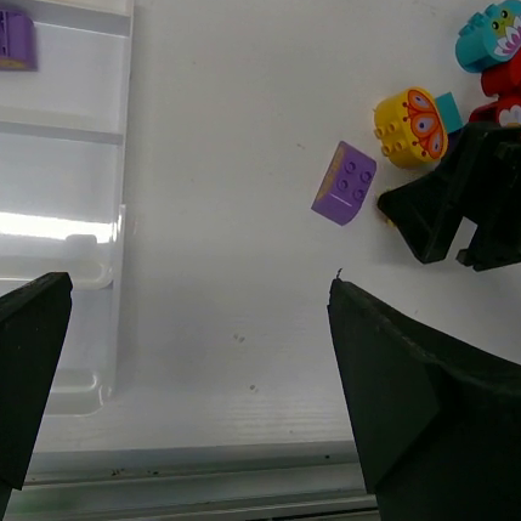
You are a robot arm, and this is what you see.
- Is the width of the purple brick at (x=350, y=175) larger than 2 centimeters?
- Yes
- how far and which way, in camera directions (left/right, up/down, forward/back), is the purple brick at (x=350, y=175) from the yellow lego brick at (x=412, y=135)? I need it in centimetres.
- Left: 5.1 centimeters, down: 3.3 centimeters and back: 0.4 centimeters
